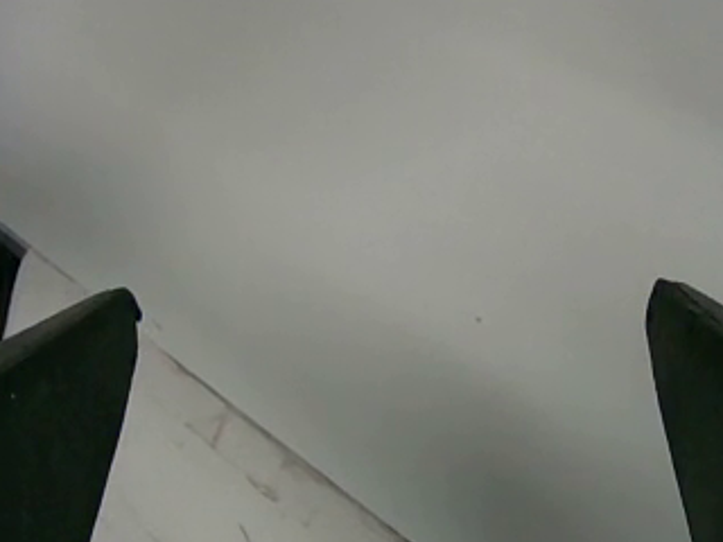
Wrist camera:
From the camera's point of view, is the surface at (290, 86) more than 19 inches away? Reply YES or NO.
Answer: NO
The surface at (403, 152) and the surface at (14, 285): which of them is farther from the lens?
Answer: the surface at (14, 285)
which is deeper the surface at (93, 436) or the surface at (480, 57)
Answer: the surface at (480, 57)
